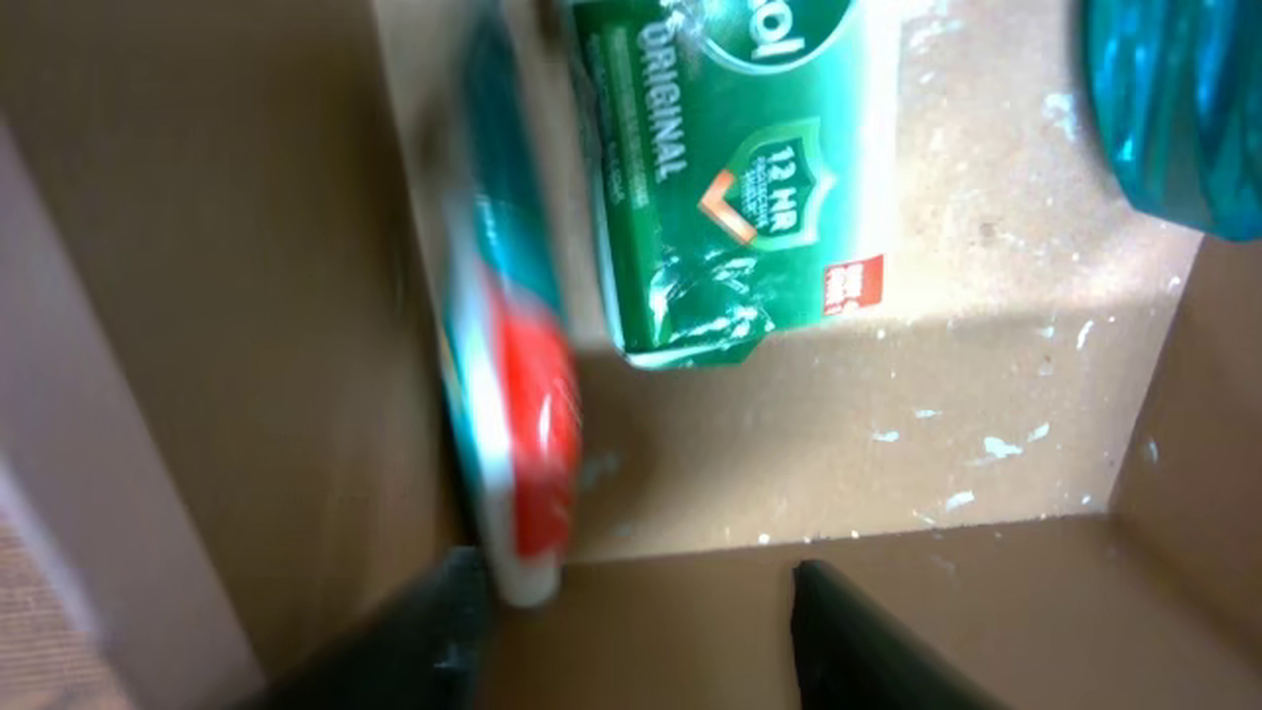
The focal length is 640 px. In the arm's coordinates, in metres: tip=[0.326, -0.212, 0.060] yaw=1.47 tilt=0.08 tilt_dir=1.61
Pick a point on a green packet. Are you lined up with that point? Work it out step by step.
Green packet: pixel (720, 178)
Going straight down, the gripper lands at: (607, 376)
Offset right in the image ≈ 0.019 m
Offset up in the image ≈ 0.052 m
Image right, in the arm's axes = (cos(yaw), sin(yaw)) = (cos(1.47), sin(1.47)) = (0.101, 0.995)
Image up, in the arm's axes = (-sin(yaw), cos(yaw)) = (-0.995, 0.101)
Move = offset right * image right + offset up * image up = 0.019 * (0.101, 0.995) + 0.052 * (-0.995, 0.101) = (-0.050, 0.024) m
New position = tip + move = (0.326, -0.212) + (-0.050, 0.024) = (0.276, -0.188) m
Length of the move = sqrt((-0.050)^2 + 0.024^2) = 0.055 m
Lined up (within 0.02 m)? 0.055 >= 0.02, so no
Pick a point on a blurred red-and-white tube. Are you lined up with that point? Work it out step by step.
Blurred red-and-white tube: pixel (517, 395)
Going straight down, the gripper lands at: (607, 376)
Offset right in the image ≈ -0.019 m
Offset up in the image ≈ 0.009 m, ignoring height (the point only appears below the landing spot because of the viewpoint)
Image right, in the arm's axes = (cos(yaw), sin(yaw)) = (cos(1.47), sin(1.47)) = (0.101, 0.995)
Image up, in the arm's axes = (-sin(yaw), cos(yaw)) = (-0.995, 0.101)
Move = offset right * image right + offset up * image up = -0.019 * (0.101, 0.995) + 0.009 * (-0.995, 0.101) = (-0.011, -0.018) m
New position = tip + move = (0.326, -0.212) + (-0.011, -0.018) = (0.315, -0.230) m
Length of the move = sqrt((-0.011)^2 + (-0.018)^2) = 0.021 m
Lined up (within 0.02 m)? 0.021 >= 0.02, so no
